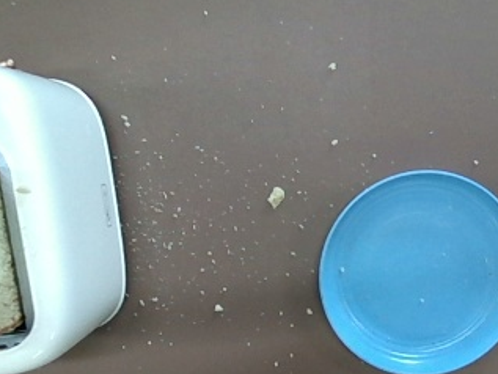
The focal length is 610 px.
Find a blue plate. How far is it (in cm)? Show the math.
Position in the image: (423, 263)
Opposite edges: (349, 347), (496, 199)
Span in pixels = sqrt((496 - 349)**2 + (347 - 199)**2) = 209 px
Physical span ~ 19.7 cm
Depth = focal length * physical span / span in pixels = 610 * 19.7 / 209 = 57.5 cm
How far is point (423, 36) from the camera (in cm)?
56.4
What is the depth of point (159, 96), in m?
0.562
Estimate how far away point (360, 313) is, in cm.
59.6
